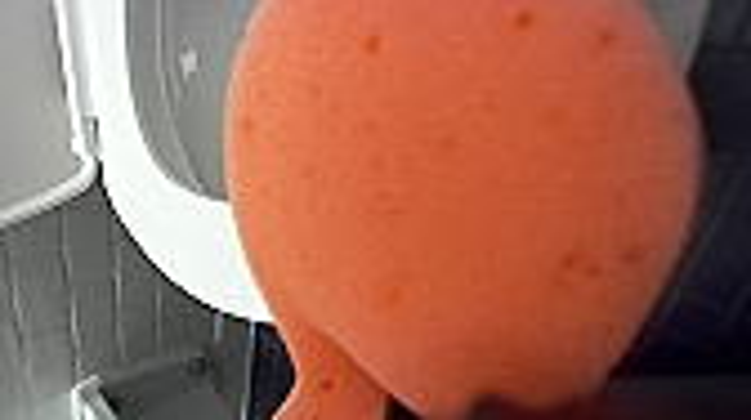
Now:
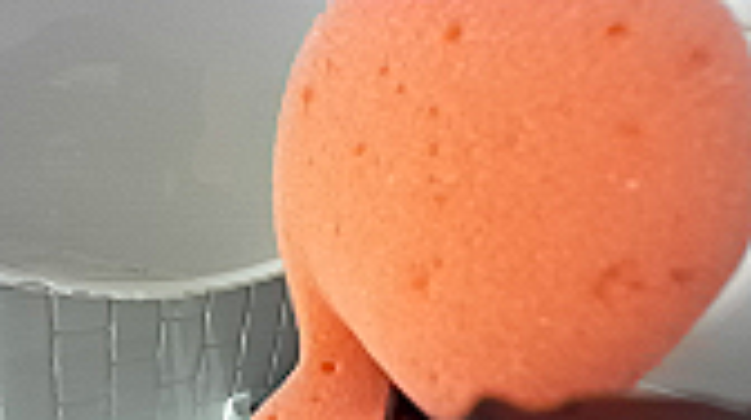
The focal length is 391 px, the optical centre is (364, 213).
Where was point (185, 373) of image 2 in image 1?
[3, 369]
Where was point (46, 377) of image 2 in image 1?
out of view
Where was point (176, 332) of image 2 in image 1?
out of view
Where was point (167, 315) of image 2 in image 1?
out of view
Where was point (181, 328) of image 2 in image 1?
out of view
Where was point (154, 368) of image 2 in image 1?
out of view
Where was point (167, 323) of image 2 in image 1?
out of view
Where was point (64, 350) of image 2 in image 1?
out of view
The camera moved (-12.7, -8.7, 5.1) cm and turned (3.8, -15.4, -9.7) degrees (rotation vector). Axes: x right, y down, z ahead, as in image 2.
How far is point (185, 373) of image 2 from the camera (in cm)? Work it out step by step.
Same point in image 1: (3, 369)
Lens distortion: small
Without the rotation = (3, 369) rotated by (-3.8, 15.4, 9.7) degrees = (139, 323)
Parallax in y = 323 - 373 = -50 px
Pixels from centre = 323 - 213 = 110 px
Depth = (focal length · move down - pixels from centre · move ahead) / parallax = (391 · (-8.7) - 110 · 5.1) / (-50) = (-3401.7 - 561) / (-50) = -3962.7 / (-50) = 79.3 cm
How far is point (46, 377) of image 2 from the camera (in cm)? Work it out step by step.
Same point in image 1: out of view, so can't triangulate
Depth by eye ≈ 64.1 cm
